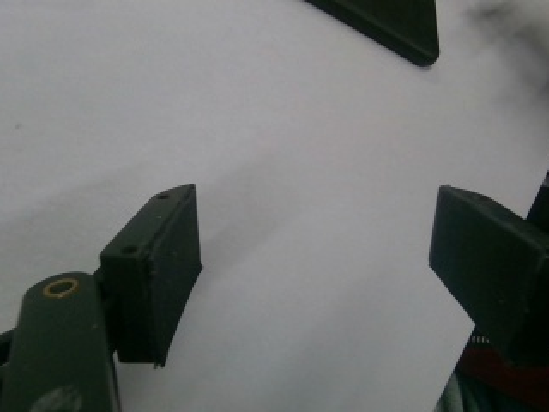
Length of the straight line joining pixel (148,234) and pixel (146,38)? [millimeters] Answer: 124 millimeters or so.
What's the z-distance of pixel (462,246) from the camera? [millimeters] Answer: Roughly 90 millimeters.
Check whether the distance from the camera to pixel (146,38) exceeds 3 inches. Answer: yep
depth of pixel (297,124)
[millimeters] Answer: Roughly 183 millimeters.
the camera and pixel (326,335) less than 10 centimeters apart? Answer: nope
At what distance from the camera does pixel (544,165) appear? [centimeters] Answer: I'd estimate 27.9 centimeters.
